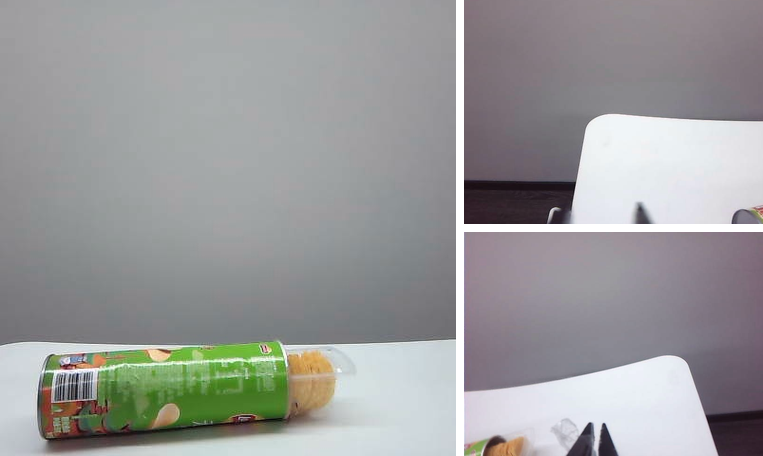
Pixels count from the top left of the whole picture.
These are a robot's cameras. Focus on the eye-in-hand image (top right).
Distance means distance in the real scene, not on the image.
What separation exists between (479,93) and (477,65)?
0.10 metres

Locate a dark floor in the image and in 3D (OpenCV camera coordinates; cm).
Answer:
(504, 212), at (-45.0, 42.1, 109.8)

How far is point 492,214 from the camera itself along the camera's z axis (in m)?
1.10

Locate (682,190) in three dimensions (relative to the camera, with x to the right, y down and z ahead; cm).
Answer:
(9.5, 10.9, 34.9)

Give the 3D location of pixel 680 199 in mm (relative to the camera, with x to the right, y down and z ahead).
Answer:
(89, 116, 339)

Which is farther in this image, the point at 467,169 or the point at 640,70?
the point at 467,169

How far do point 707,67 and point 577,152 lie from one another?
56.3cm

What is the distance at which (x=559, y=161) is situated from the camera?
3.364 feet

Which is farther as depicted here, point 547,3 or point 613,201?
point 547,3

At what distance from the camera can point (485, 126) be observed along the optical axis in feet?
3.02

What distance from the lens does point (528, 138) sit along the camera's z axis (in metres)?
0.95

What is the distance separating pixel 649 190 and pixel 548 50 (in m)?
0.53

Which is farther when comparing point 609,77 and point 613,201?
point 609,77

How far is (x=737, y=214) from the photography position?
27.7 cm

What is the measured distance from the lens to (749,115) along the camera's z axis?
2.837ft

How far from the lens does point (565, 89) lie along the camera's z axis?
32.00 inches

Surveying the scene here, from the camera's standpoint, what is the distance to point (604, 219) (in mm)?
318

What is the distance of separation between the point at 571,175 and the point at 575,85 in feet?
1.47
